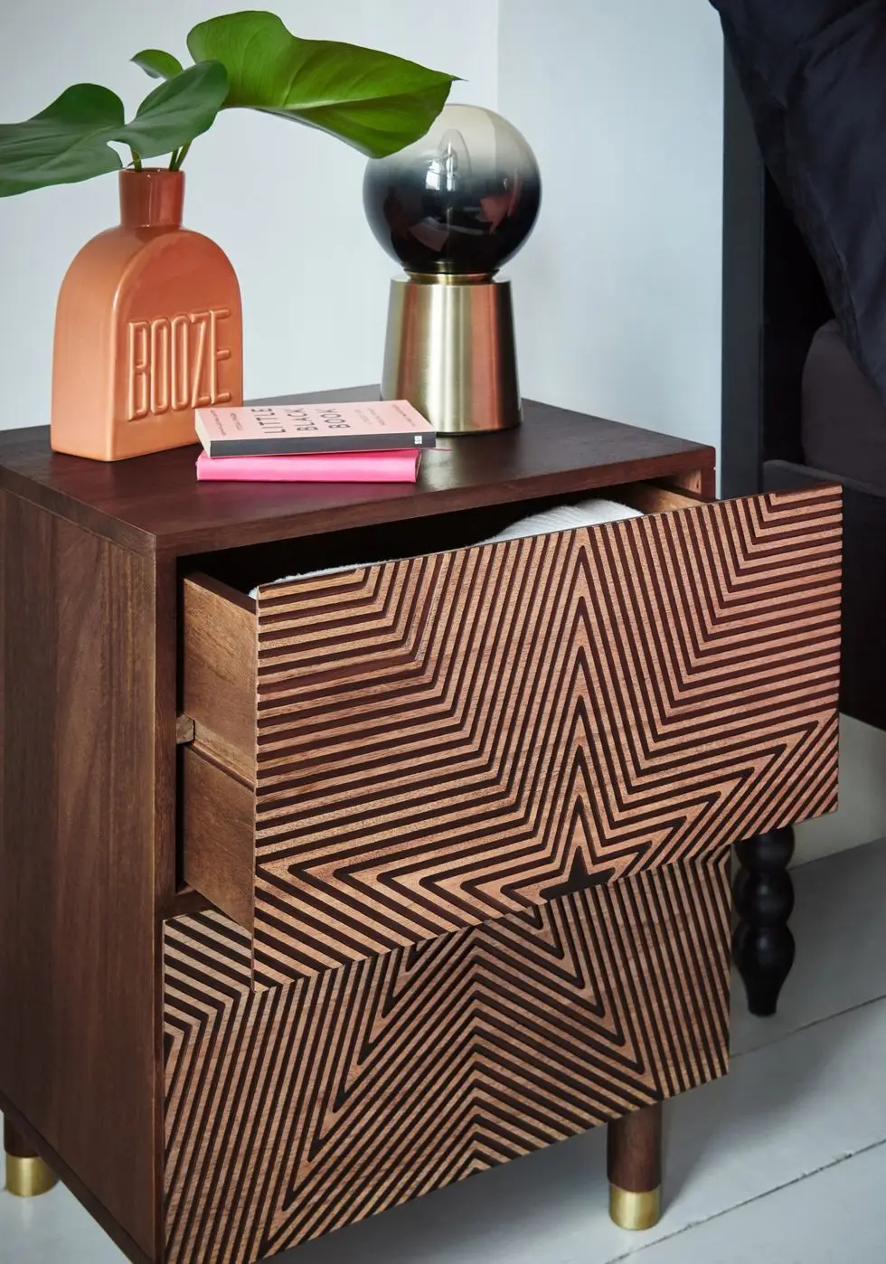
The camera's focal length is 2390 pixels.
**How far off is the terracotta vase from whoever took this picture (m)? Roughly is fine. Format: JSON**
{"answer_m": 1.7}

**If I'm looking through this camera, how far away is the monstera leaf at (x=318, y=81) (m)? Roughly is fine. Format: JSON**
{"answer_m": 1.7}

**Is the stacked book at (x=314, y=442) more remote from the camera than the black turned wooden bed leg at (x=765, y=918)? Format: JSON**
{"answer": false}

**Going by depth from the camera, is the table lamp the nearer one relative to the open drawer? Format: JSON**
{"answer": false}

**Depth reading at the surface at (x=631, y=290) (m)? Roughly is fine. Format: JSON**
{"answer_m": 2.5}

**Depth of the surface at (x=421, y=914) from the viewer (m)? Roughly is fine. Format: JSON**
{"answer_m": 1.6}

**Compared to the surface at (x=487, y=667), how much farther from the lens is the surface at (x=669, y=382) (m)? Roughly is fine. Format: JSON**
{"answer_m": 0.8}

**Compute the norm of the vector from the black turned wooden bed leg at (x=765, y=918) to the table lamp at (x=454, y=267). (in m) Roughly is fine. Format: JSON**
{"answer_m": 0.7}

